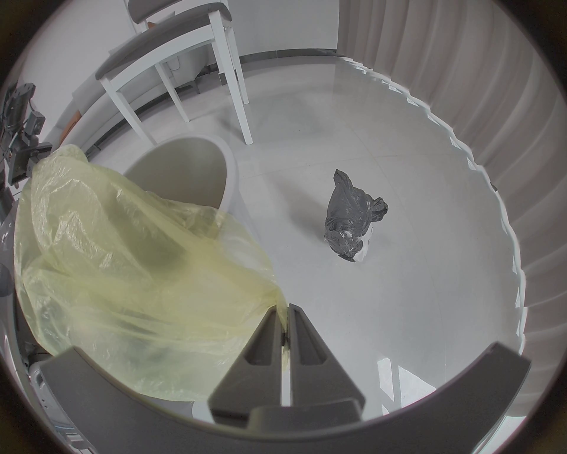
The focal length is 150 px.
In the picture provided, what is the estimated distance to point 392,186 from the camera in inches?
15.36

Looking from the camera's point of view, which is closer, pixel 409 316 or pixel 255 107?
pixel 409 316

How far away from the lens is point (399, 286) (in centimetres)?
28.8

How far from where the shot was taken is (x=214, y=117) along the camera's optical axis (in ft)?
2.031

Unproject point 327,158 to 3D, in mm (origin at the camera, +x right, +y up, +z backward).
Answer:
(140, 213, -443)

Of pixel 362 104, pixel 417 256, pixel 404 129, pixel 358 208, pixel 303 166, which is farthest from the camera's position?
pixel 362 104

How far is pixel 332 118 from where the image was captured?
53.4cm

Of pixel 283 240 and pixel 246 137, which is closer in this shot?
pixel 283 240

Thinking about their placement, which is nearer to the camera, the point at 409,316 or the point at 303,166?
the point at 409,316

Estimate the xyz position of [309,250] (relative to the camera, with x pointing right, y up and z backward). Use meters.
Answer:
(0.060, -0.052, -0.343)

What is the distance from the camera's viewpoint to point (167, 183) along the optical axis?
22.0 centimetres

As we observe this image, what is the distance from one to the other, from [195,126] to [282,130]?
18.15 inches

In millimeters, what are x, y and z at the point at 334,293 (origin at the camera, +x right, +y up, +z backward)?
(110, -142, -302)

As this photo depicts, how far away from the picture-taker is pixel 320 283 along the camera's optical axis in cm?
31.3

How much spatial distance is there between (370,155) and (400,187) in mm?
147

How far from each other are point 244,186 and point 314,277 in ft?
1.009

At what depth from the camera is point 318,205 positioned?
0.383 metres

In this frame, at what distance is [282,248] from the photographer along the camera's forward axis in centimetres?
34.9

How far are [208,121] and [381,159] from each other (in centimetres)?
77.6

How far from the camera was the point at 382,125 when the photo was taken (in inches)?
20.10

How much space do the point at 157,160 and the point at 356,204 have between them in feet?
1.041

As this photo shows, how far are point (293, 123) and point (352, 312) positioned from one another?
649 mm

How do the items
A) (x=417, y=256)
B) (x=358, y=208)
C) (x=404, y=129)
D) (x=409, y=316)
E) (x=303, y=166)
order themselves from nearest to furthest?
(x=358, y=208)
(x=409, y=316)
(x=417, y=256)
(x=303, y=166)
(x=404, y=129)
